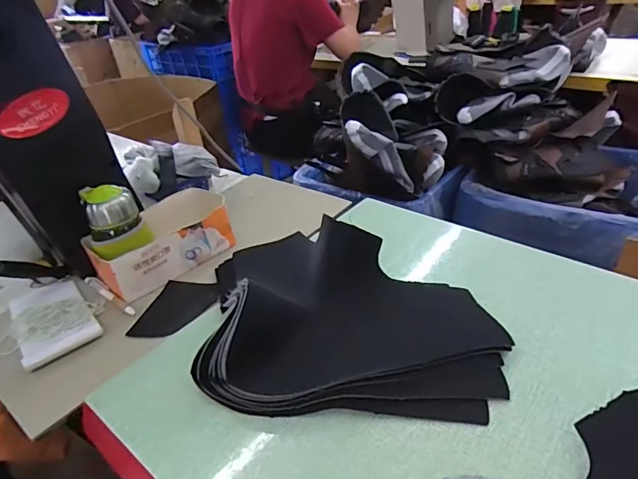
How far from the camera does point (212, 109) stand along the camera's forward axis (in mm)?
1775

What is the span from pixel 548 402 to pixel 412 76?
3.163 ft

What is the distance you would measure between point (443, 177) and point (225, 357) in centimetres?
83.7

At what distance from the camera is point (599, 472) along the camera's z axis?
35.3 cm

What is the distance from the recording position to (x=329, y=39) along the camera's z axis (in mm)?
1471

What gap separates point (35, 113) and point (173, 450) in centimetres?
41.4

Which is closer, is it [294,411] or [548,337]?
[294,411]

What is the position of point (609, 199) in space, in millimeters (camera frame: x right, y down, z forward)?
(704, -96, 1086)

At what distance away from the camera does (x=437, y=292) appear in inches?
21.06

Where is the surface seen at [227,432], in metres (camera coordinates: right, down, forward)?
(-0.087, 0.184, 0.429)

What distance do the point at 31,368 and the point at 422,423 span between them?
1.440 feet

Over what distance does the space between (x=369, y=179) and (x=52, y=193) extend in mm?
699

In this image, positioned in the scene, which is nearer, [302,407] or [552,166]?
[302,407]

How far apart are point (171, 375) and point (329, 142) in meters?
0.869

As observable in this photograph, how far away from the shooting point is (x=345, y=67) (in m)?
1.229

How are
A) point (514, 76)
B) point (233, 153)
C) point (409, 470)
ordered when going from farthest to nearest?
point (233, 153) → point (514, 76) → point (409, 470)

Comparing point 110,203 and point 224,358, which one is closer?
point 224,358

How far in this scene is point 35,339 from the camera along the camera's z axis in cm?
55.9

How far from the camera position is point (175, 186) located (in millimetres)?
761

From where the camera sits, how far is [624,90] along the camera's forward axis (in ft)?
3.926

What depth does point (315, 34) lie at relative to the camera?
146.4 centimetres

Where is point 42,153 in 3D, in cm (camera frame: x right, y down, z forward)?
(-34.2, -10.6, 55.4)

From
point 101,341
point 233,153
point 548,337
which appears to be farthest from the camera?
point 233,153
